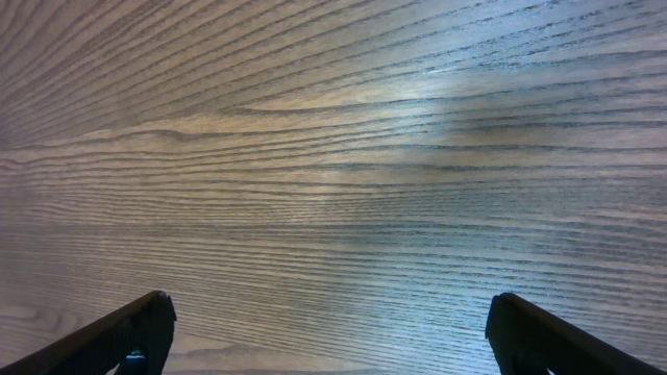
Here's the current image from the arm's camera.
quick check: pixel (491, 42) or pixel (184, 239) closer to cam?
Pixel (491, 42)
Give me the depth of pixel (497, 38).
0.14m
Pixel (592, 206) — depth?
0.14m
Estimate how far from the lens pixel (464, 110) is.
0.15m
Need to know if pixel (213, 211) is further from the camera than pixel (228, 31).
Yes
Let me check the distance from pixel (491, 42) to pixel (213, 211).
0.19m
